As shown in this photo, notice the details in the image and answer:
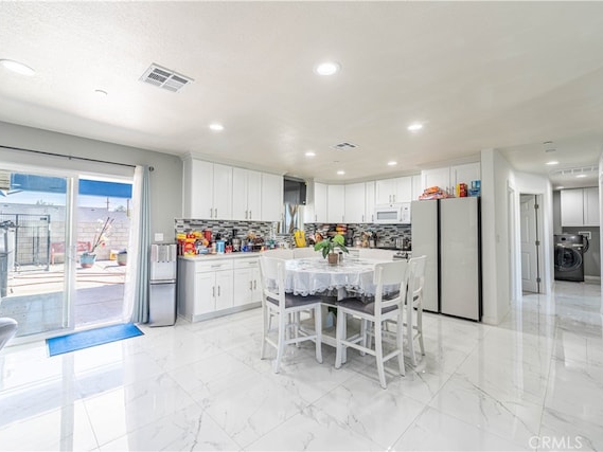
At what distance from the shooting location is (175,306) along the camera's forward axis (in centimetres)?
385

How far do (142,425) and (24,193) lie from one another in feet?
10.1

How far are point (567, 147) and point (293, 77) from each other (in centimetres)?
396

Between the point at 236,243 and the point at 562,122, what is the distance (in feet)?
14.6

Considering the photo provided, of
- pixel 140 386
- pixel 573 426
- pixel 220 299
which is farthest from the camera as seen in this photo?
pixel 220 299

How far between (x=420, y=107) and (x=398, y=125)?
1.46 feet

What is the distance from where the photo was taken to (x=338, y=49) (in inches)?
67.8

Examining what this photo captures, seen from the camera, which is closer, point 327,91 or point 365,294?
point 327,91

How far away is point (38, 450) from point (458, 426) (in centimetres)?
257

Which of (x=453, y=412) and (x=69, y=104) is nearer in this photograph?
(x=453, y=412)

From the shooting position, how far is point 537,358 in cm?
283

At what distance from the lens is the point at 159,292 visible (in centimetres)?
368

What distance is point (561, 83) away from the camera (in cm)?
215

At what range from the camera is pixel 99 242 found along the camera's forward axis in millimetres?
5142

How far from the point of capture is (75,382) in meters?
2.29

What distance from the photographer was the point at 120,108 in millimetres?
2548

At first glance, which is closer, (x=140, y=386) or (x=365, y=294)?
(x=140, y=386)

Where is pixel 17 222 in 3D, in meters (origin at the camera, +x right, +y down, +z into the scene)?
(-3.28, -0.04, 3.11)

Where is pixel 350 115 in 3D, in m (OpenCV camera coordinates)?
(0.47, -1.08, 2.74)

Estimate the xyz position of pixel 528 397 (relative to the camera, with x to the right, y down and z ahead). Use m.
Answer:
(1.73, 1.31, 2.16)

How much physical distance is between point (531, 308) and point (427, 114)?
394cm

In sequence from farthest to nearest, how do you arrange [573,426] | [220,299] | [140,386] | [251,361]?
[220,299] → [251,361] → [140,386] → [573,426]

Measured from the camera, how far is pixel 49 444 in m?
1.63
